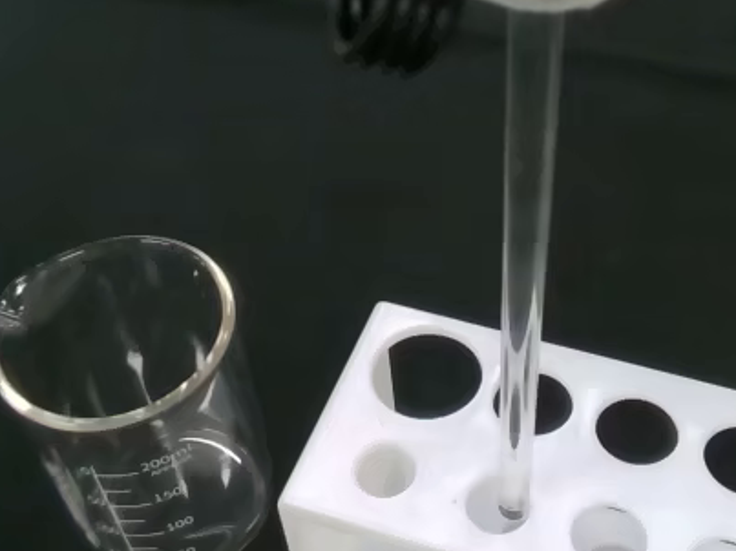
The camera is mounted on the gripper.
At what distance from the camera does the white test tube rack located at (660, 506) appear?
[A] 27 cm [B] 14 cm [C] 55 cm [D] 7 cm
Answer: [A] 27 cm
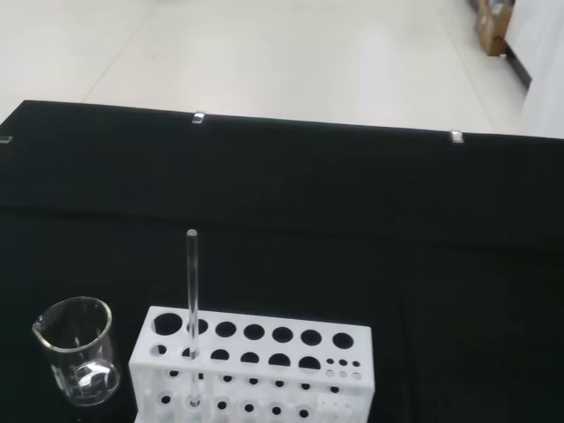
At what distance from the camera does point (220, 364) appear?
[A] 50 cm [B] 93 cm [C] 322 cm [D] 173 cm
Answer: [A] 50 cm
